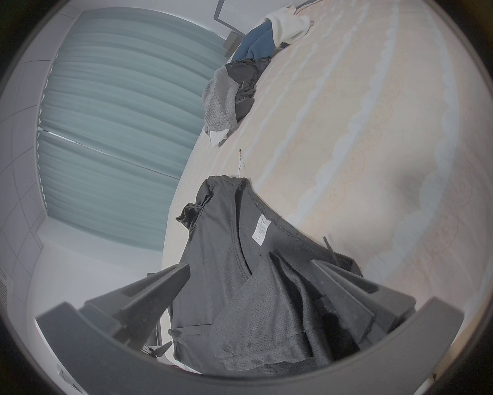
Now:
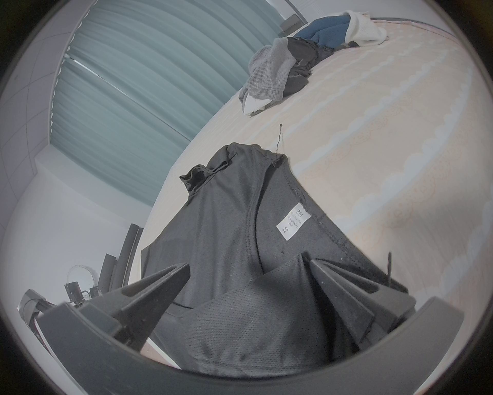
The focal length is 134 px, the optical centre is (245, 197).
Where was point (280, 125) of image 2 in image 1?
[240, 150]
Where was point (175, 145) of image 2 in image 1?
[166, 187]
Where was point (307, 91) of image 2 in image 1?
[254, 110]
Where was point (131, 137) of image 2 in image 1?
[123, 192]
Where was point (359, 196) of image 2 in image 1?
[300, 193]
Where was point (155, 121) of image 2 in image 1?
[141, 171]
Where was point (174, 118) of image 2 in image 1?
[158, 163]
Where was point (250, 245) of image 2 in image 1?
[238, 257]
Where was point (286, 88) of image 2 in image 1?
[237, 114]
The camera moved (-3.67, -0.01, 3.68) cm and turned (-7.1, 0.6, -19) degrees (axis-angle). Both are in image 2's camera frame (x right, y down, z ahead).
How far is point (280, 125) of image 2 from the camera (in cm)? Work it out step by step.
In image 1: (240, 150)
Lens distortion: too large to triangulate
Depth by eye ~ 20.5 cm
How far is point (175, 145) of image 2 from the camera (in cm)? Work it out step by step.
In image 1: (166, 187)
Lens distortion: too large to triangulate
Depth by eye ~ 155.9 cm
